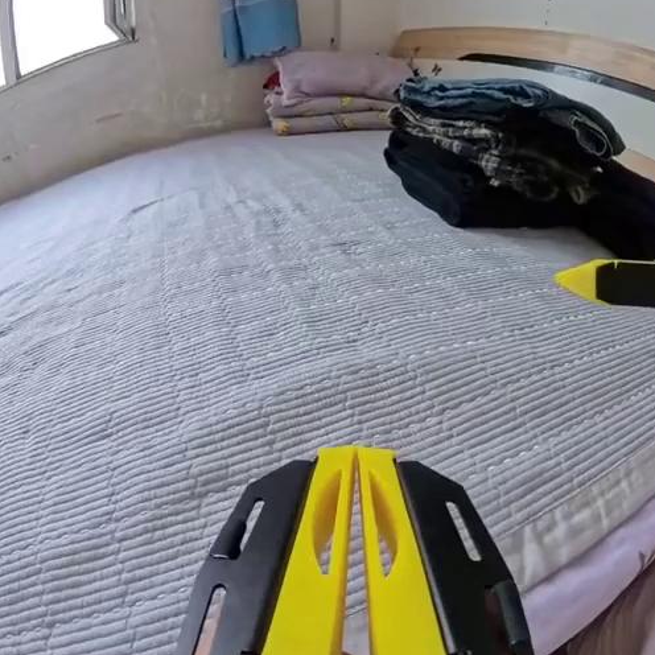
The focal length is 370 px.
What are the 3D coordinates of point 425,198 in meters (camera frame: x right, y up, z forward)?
(0.198, 0.279, 0.770)

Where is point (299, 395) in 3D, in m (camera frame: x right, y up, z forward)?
(-0.027, -0.062, 0.343)

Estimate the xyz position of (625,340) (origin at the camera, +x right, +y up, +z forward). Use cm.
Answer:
(39.6, 0.9, 40.8)

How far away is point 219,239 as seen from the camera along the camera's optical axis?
0.665 metres

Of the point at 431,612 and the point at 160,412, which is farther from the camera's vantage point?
the point at 160,412

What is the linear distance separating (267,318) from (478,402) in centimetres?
25.7

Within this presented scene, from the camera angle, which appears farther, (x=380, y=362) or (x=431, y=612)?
(x=380, y=362)

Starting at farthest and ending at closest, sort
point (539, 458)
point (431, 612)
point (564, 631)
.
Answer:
point (539, 458)
point (564, 631)
point (431, 612)

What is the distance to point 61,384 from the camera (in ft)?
1.251

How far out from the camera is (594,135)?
0.538 metres

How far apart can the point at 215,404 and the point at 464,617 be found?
0.315 meters

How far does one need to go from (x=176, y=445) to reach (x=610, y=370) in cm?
47.3

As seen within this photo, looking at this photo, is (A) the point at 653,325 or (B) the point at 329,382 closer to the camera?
(B) the point at 329,382

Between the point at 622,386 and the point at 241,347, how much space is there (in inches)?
17.11

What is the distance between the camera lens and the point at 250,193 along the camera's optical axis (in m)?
0.885

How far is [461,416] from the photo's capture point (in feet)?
1.033

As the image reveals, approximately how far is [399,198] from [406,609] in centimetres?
84.4

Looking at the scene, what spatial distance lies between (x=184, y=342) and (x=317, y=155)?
969 mm

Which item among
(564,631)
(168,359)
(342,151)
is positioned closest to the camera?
(564,631)

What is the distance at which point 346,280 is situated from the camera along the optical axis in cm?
51.9

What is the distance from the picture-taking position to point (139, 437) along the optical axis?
0.312 m

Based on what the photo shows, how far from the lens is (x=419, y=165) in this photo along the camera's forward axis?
2.525 ft

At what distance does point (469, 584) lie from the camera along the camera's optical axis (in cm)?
6.1
